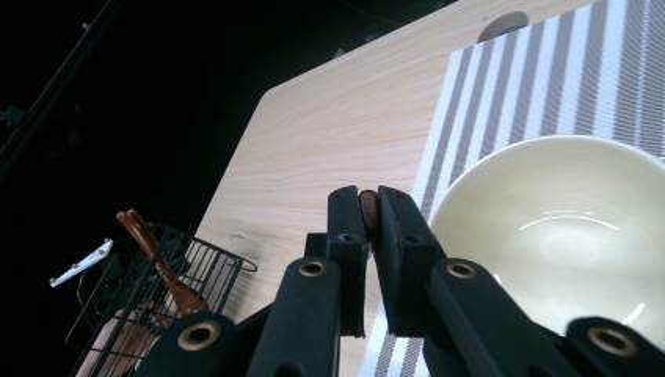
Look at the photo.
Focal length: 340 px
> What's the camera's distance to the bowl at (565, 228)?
21.0 cm
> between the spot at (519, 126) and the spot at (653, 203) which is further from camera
the spot at (519, 126)
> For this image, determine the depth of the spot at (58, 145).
99.5 cm
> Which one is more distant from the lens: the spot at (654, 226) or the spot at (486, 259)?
the spot at (486, 259)
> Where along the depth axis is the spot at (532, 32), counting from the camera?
31.5 cm
